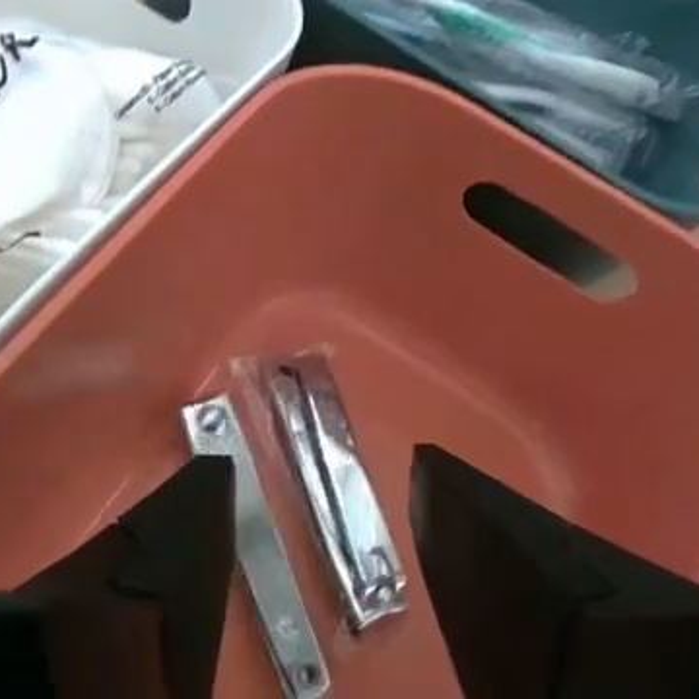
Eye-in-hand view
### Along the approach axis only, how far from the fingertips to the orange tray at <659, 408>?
5.2 cm

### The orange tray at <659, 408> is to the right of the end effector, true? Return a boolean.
true

